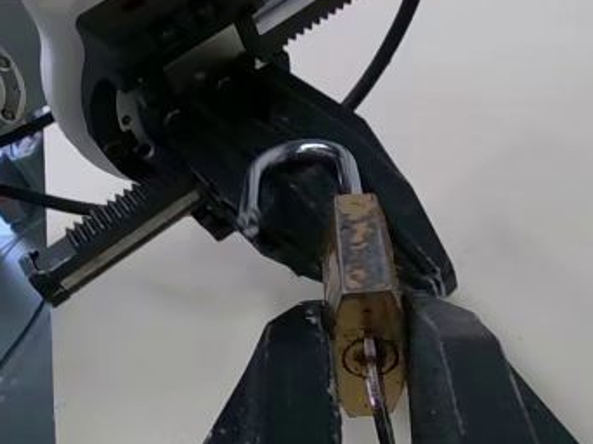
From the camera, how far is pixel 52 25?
0.491 feet

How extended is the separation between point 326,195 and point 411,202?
0.02 m

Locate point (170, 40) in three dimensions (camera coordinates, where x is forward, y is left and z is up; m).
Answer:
(0.145, 0.026, 0.038)

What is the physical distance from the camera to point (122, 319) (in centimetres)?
30.2

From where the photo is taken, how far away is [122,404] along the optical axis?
0.27 meters

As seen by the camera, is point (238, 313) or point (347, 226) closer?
point (347, 226)

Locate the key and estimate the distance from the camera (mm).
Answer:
[384, 437], 90 mm

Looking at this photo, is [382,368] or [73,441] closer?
[382,368]

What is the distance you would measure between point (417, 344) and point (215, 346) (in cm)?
19.7

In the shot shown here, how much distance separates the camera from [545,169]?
28.1 centimetres

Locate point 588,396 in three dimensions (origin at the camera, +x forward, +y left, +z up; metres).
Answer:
(0.204, -0.088, -0.053)

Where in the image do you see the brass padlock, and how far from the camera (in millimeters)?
(363, 293), 91 millimeters

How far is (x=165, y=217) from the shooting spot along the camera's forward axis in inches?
6.41

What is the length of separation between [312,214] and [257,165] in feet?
0.05

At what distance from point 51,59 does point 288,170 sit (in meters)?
0.07

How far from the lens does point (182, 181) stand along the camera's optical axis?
164 millimetres

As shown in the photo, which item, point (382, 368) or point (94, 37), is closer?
point (382, 368)

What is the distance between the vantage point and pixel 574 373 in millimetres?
211

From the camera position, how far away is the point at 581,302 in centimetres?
22.9
